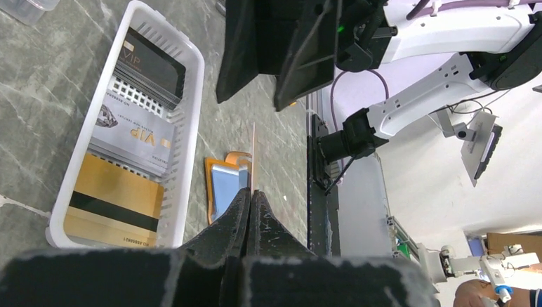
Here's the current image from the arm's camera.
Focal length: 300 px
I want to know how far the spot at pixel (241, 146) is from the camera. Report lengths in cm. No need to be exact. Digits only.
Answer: 47
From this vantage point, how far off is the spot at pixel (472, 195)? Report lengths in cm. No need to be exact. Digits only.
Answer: 183
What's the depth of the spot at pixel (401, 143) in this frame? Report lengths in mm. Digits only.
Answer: 1427
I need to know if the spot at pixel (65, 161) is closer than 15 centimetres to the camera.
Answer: No
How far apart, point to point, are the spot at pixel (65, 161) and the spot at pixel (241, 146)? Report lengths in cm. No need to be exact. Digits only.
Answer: 25
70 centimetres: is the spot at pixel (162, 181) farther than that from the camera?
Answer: No
